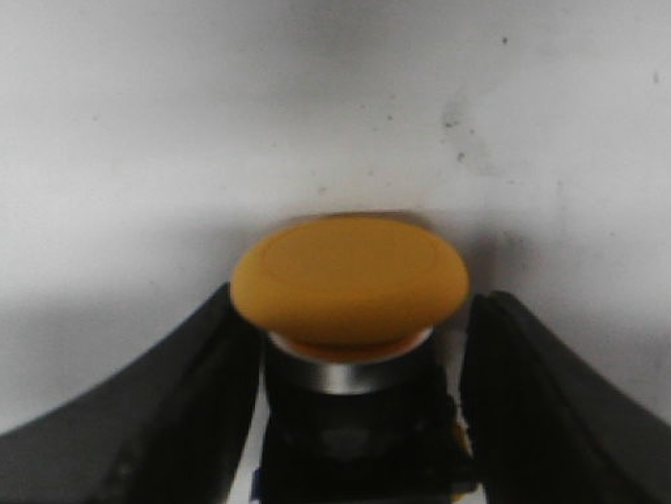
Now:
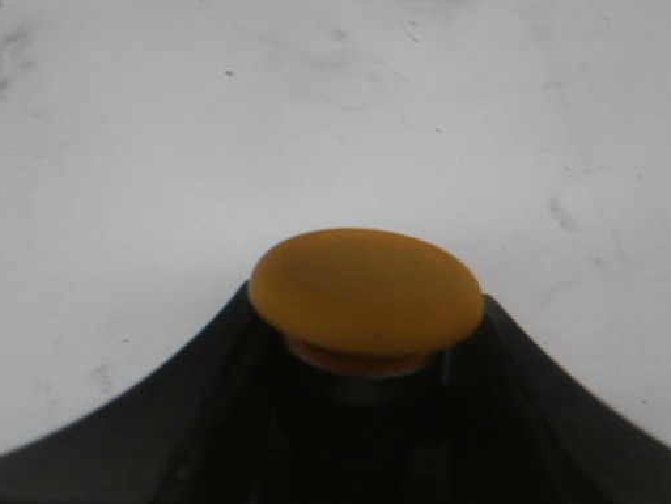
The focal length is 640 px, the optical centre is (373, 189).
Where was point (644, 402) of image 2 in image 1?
hidden
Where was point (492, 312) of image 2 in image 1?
on the gripper
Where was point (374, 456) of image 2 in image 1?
moved
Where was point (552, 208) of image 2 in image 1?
[445, 118]
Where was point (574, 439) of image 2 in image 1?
on the gripper
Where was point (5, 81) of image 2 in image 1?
out of view
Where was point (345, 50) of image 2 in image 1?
out of view
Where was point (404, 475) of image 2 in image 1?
moved
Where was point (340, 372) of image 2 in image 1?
moved
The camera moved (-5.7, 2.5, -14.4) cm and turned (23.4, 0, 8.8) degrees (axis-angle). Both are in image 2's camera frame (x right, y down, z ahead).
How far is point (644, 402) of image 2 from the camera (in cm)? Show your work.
Same point in image 1: hidden, so can't triangulate
Depth by eye: about 24.6 cm
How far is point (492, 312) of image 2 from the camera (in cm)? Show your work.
Same point in image 1: it moves with the camera, so can't triangulate
Depth by eye: about 10.4 cm
